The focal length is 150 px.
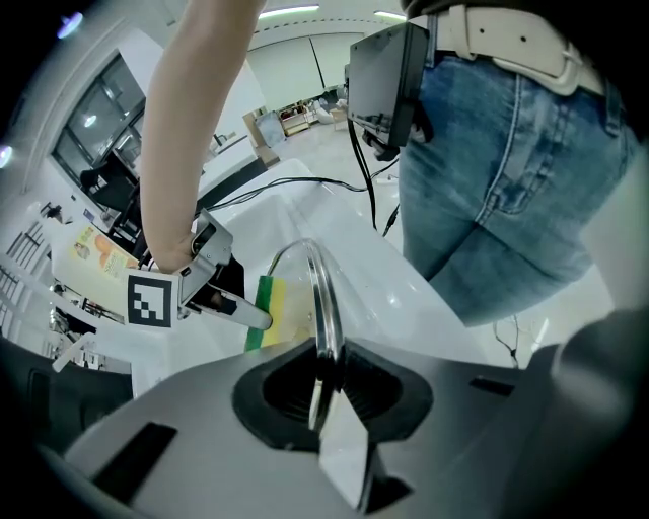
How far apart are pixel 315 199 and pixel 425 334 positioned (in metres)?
0.219

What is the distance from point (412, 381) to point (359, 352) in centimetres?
3.6

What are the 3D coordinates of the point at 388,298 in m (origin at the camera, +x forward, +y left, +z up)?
(0.136, -0.059, -0.037)

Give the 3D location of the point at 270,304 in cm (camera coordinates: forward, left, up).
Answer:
(21.2, 8.2, -6.6)

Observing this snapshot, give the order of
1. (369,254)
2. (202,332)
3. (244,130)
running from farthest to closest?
(244,130), (202,332), (369,254)

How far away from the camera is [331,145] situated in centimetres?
201.3

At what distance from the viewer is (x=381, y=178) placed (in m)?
1.341

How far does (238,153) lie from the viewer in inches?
24.53

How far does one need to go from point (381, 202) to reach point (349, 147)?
1.261 m

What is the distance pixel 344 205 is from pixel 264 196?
16.9 centimetres

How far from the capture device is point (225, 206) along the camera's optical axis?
287 millimetres

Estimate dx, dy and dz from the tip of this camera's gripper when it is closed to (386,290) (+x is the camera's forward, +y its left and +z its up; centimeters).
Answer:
(3.0, -5.0, 2.4)

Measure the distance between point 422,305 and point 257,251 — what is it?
31.6 cm

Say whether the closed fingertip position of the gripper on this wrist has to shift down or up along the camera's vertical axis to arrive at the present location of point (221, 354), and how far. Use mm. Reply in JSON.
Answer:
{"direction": "down", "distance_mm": 142}

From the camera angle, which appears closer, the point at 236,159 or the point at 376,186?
the point at 236,159

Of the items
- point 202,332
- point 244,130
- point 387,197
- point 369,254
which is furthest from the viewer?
point 244,130

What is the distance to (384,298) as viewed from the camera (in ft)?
0.451

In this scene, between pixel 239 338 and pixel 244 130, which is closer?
pixel 239 338

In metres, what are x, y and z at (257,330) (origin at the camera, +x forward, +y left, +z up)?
(0.204, 0.102, -0.106)

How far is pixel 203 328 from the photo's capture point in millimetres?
251

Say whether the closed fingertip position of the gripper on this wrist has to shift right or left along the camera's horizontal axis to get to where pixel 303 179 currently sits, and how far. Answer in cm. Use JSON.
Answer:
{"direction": "left", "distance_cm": 4.8}

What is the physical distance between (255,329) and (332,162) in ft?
6.601

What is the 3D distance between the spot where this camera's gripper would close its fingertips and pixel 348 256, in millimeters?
82

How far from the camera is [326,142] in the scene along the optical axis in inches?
83.59

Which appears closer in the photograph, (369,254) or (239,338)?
(369,254)

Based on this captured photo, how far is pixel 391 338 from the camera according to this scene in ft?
0.405

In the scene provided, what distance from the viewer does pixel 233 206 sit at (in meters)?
0.281
